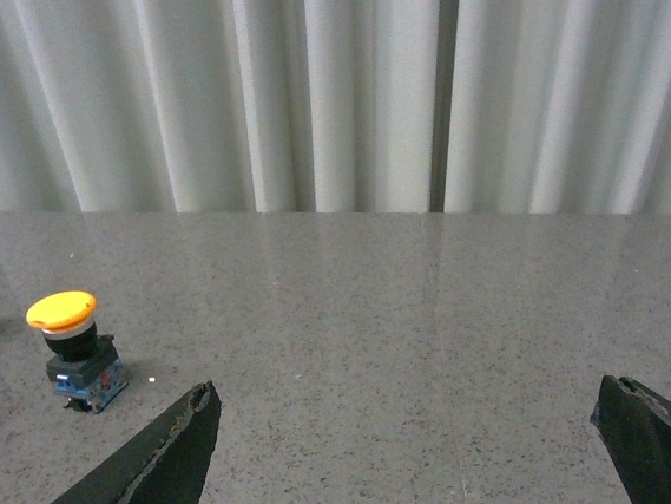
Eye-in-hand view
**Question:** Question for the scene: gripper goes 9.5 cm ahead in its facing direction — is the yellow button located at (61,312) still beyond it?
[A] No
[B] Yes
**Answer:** B

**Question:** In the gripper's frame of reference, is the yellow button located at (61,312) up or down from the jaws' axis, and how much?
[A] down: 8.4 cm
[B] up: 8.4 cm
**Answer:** A

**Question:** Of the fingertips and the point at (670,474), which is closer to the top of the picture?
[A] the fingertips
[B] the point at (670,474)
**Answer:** A

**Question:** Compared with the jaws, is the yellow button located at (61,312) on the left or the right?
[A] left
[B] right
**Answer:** A

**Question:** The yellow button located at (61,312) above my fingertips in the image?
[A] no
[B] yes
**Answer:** B

